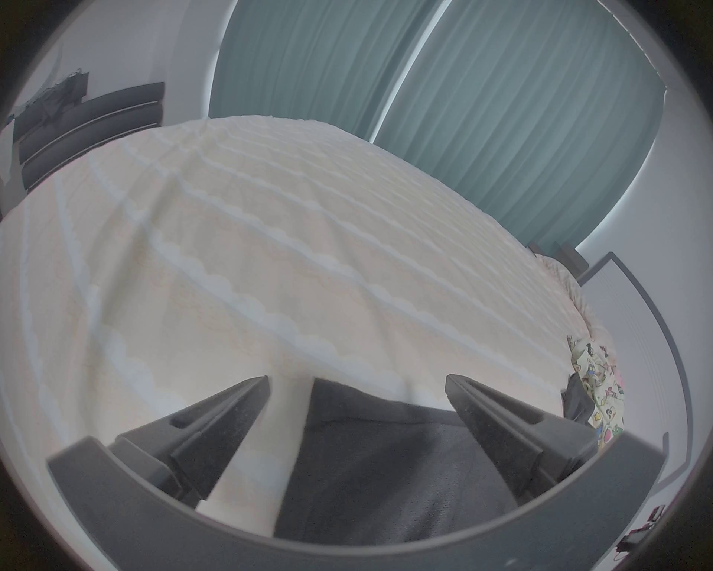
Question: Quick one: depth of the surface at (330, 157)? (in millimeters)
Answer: The surface at (330, 157) sits about 411 millimeters away.

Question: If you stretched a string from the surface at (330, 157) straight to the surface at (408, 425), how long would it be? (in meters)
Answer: Roughly 0.510 meters in a straight line.

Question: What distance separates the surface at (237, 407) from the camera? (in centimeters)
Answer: Its depth is about 6.1 centimeters.

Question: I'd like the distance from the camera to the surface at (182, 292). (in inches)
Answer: Somewhere near 4.2 inches.

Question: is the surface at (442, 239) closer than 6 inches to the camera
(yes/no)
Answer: No

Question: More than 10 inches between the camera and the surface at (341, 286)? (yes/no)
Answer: No

